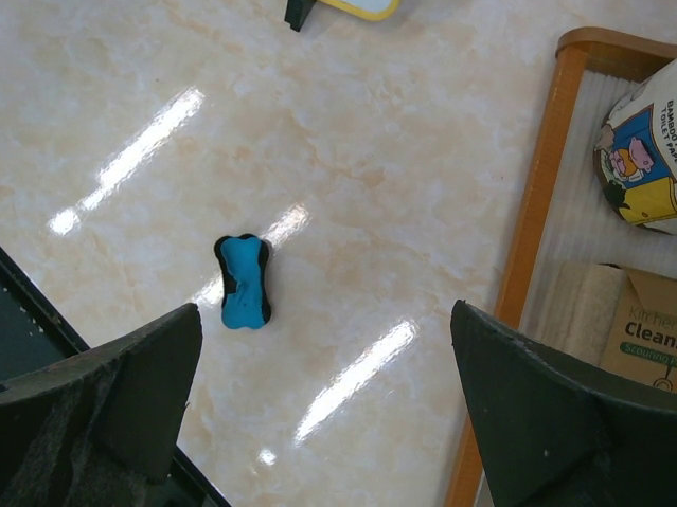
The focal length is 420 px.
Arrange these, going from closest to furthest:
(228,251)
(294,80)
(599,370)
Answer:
(599,370)
(228,251)
(294,80)

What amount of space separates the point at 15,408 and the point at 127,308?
318mm

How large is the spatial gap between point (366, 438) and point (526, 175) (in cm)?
26.1

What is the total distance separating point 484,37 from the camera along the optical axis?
34.8cm

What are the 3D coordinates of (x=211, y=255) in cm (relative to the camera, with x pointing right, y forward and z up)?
(-10.8, 35.1, -0.2)

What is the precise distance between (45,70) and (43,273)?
17.4 centimetres

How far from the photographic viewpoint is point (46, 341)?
351mm

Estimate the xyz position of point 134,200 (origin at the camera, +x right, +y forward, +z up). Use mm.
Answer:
(-174, 352, 45)

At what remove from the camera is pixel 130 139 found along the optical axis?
0.352 m

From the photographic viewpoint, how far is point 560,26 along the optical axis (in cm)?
34.8

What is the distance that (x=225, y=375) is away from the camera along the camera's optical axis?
351 mm

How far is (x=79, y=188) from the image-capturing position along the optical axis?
0.352m

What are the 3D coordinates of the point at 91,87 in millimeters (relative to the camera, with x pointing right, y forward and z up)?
(-211, 352, 142)

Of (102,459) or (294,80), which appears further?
(294,80)

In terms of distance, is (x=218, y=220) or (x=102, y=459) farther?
(x=218, y=220)

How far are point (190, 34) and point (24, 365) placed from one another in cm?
31.6

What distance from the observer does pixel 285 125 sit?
350 mm

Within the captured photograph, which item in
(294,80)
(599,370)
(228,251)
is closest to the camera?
(599,370)

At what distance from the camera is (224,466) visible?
352mm

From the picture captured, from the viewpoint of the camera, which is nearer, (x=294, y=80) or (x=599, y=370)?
(x=599, y=370)

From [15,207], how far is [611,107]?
1.672 ft

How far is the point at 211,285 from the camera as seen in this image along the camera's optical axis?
351 mm

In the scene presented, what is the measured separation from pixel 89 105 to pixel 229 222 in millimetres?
158
